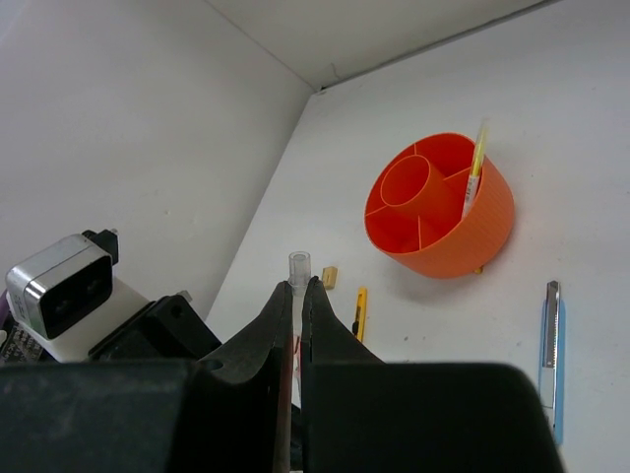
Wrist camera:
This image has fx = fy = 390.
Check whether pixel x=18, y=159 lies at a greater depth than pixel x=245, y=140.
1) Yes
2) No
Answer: 2)
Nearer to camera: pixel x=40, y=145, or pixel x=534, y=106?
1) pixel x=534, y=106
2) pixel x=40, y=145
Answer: 1)
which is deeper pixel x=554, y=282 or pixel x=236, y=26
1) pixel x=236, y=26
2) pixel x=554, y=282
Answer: 1)
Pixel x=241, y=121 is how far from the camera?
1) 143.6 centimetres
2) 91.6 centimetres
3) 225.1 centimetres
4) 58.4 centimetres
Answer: 2)
